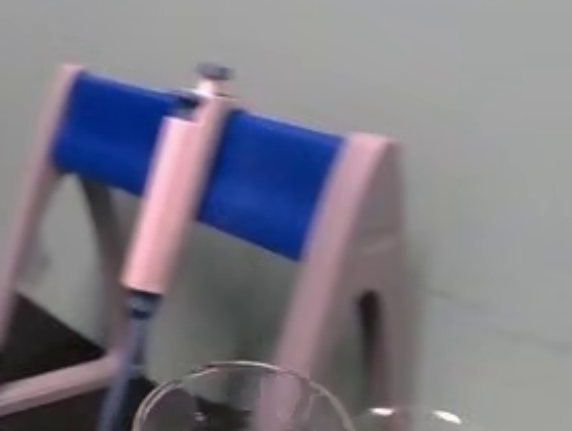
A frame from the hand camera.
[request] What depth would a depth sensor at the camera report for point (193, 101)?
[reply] ~45.6 cm.
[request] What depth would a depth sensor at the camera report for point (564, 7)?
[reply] ~42.7 cm.
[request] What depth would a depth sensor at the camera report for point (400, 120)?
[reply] ~50.3 cm.
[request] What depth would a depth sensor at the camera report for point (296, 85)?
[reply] ~56.0 cm.
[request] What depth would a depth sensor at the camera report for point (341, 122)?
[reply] ~53.6 cm.
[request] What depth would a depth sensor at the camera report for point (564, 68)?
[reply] ~43.0 cm.
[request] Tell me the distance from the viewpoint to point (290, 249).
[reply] ~43.0 cm.
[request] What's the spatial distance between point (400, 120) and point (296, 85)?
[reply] ~9.0 cm.
